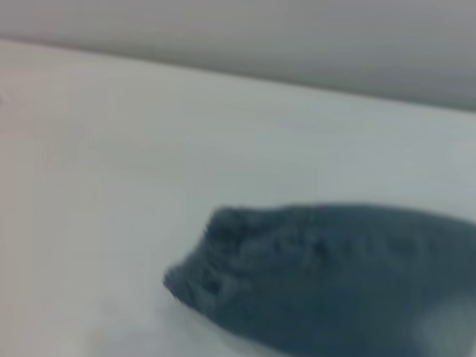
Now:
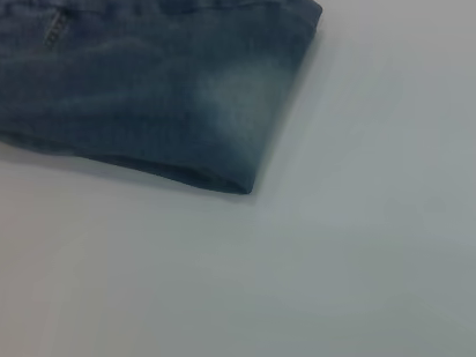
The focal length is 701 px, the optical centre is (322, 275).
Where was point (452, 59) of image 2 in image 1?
out of view
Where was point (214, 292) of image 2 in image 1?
out of view
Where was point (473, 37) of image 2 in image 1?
out of view
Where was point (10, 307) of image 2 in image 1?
out of view
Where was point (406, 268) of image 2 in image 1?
out of view
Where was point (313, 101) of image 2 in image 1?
out of view
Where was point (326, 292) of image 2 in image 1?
out of view
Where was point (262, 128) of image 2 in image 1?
out of view
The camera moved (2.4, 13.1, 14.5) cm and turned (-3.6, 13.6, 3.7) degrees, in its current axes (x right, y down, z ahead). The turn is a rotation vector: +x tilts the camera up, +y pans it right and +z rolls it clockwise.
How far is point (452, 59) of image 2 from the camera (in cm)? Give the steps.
In image 1: out of view, so can't triangulate
Estimated depth ≈ 53.3 cm
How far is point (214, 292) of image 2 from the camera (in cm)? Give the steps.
In image 1: out of view, so can't triangulate
Estimated depth ≈ 43.7 cm
